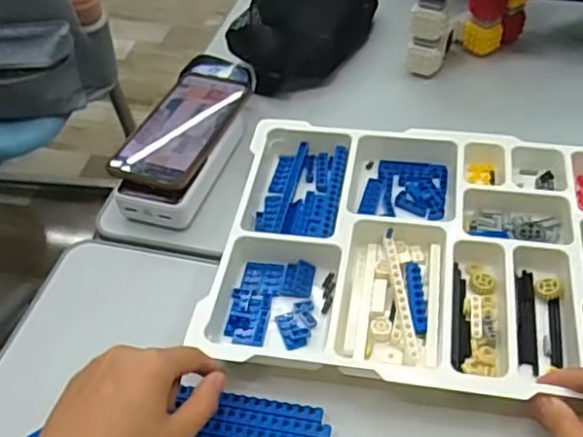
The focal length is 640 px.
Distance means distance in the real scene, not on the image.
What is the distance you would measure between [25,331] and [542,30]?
62.2 cm

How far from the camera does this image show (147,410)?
0.366m

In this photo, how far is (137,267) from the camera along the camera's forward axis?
572mm

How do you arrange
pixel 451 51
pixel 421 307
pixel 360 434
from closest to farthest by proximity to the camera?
pixel 360 434
pixel 421 307
pixel 451 51

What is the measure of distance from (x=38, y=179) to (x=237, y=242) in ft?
4.041

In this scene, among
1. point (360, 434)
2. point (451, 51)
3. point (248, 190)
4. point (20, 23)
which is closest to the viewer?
point (360, 434)

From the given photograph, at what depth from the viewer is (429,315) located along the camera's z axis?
473 millimetres

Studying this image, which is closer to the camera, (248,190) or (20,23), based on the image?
(248,190)

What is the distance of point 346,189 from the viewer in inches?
21.72

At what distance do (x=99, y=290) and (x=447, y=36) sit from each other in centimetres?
45.3

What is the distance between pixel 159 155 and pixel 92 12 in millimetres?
632

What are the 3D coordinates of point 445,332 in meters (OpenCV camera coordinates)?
(0.111, 0.083, 0.454)

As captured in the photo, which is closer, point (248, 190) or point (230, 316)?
point (230, 316)

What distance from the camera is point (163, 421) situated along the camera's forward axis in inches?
14.54

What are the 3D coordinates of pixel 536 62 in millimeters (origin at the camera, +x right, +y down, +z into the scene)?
(272, -171, 720)

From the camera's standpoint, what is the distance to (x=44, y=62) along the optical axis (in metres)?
1.082

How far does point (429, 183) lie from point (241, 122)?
0.196 metres

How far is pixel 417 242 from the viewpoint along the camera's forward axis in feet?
1.725

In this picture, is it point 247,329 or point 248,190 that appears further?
point 248,190

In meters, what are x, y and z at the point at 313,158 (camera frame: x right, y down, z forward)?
(0.021, -0.056, 0.609)

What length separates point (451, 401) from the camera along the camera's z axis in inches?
16.88

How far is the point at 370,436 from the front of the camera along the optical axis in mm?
425

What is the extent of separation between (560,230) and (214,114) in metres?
0.326
